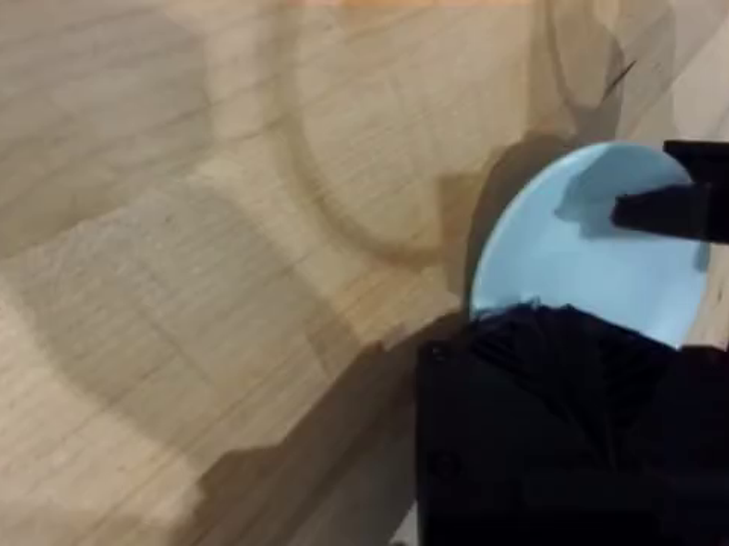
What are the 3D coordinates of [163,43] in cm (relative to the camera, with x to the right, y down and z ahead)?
(-3.8, -4.4, 11.0)

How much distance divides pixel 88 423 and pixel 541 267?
0.144 meters

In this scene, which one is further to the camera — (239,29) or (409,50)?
(409,50)

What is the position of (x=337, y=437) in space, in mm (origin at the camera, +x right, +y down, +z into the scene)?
(-7, 44, 149)

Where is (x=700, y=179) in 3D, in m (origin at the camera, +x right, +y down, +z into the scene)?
(0.144, -0.040, 0.228)

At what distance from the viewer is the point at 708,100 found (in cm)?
43.2

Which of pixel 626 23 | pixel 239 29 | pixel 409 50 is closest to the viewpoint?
pixel 239 29

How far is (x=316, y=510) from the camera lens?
5.70 inches

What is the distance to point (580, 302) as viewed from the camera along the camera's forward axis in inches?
7.71

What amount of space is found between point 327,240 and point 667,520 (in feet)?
0.318

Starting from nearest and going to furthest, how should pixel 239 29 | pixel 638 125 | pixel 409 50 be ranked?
pixel 239 29
pixel 409 50
pixel 638 125

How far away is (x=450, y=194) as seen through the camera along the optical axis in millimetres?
181

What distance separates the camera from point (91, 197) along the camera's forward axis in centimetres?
10.2

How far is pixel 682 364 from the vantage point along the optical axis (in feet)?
0.482

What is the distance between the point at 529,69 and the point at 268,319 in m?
0.151

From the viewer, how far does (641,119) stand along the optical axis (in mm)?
315

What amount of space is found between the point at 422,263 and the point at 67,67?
0.347 ft

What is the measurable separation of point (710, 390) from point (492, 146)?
0.107 m

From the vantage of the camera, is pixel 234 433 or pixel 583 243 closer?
pixel 234 433

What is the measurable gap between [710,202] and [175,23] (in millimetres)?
184

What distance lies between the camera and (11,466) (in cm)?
9.5

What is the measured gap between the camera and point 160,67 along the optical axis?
0.360 feet

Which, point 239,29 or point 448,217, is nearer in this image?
point 239,29
